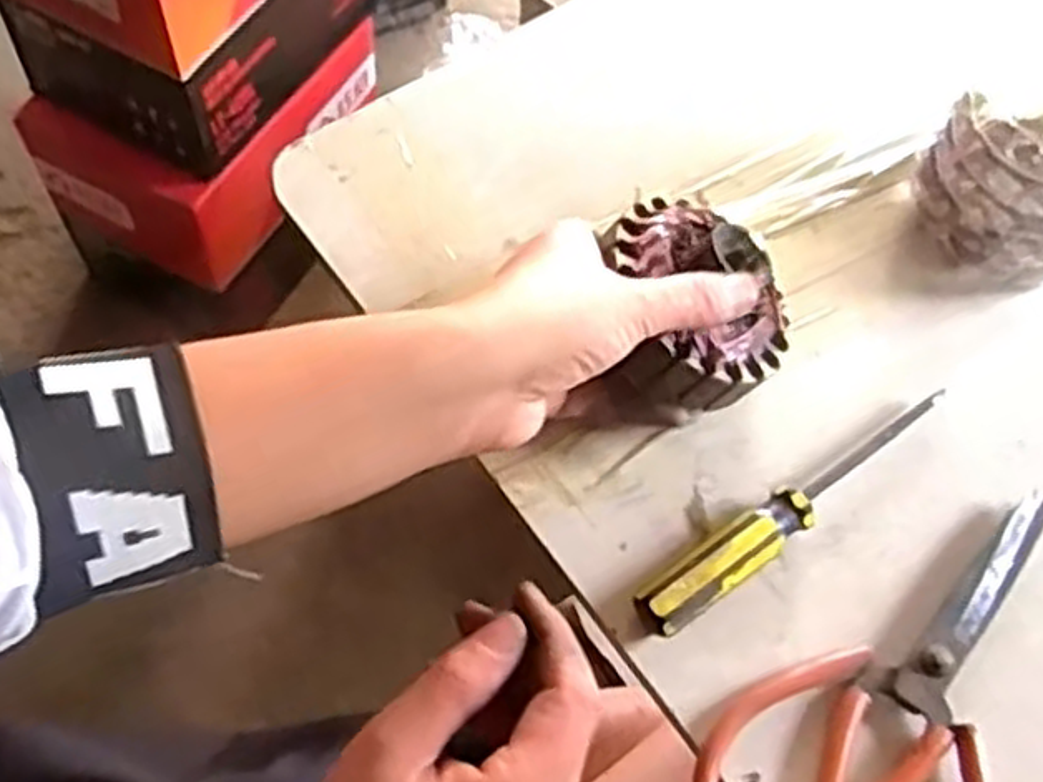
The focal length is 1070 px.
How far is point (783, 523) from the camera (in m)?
0.426
